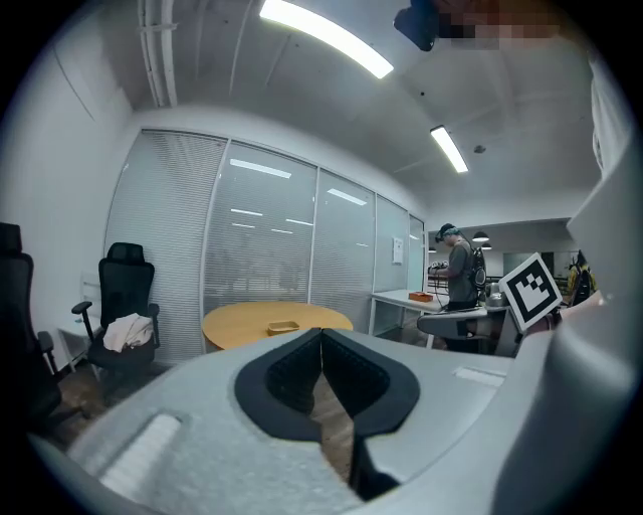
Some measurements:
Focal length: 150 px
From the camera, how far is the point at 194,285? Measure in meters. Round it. 1.1
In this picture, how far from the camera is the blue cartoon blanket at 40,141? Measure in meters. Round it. Not visible
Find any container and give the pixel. 281,327
